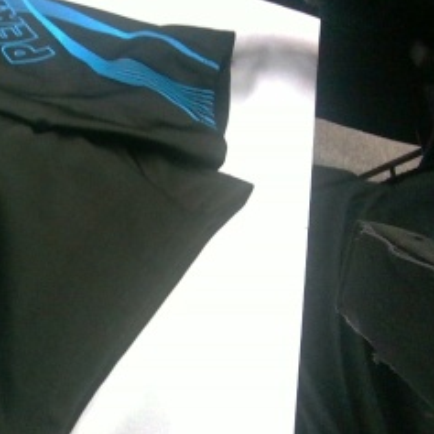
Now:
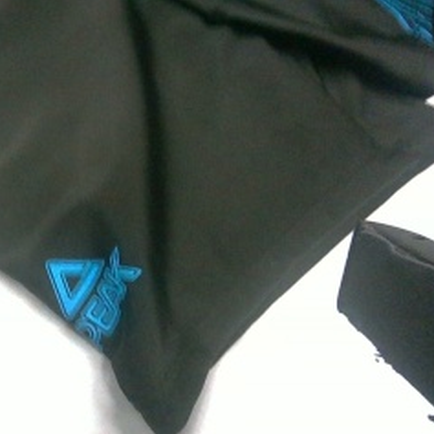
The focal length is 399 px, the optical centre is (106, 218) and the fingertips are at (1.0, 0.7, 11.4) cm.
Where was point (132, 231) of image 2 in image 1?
out of view
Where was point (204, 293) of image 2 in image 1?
[47, 367]
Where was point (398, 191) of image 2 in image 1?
[206, 245]
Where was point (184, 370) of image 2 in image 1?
out of view
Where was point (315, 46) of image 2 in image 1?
[129, 140]
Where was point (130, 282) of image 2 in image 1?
out of view
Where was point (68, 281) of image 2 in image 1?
out of view
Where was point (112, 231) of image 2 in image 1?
out of view
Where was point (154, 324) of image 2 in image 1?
out of view
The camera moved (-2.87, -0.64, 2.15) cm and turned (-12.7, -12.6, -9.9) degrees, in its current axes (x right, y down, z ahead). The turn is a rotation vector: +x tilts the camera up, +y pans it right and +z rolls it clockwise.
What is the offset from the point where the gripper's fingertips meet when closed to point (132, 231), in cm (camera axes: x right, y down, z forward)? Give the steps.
Same point in image 1: out of view, so can't triangulate
Depth by eye ~ 14.2 cm
Right of the camera = (x - centre x) * depth / focal length = (132 - 106) * 14.2 / 399 = 0.9 cm
Down from the camera = (y - centre y) * depth / focal length = (231 - 218) * 14.2 / 399 = 0.5 cm
Offset = (right, down, depth) - fingertips = (0.9, 0.5, 14.2) - (1.0, 0.7, 11.4) = (-0.1, -0.2, 2.8) cm
Between the fingers? no
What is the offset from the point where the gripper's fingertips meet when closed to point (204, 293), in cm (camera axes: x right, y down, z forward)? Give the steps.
Same point in image 1: (47, 367)
Lens distortion: small
With the camera's turn undone = (47, 367) rotated by (12.7, 12.6, 9.9) degrees = (120, 267)
Shift in x = 120 - 204 = -84 px
Pixels from centre = 120 - 106 = 14 px
Depth = (focal length * move right - pixels from centre * move ahead) / shift = (399 * (-2.87) - 14 * 2.15) / (-84) = (-1145.13 - 30.1) / (-84) = -1175.23 / (-84) = 14.0 cm
Right of the camera = (x - centre x) * depth / focal length = (204 - 106) * 14.0 / 399 = 3.4 cm
Down from the camera = (y - centre y) * depth / focal length = (293 - 218) * 14.0 / 399 = 2.6 cm
Offset = (right, down, depth) - fingertips = (3.4, 2.6, 14.0) - (1.0, 0.7, 11.4) = (2.4, 1.9, 2.6) cm
Between the fingers? no
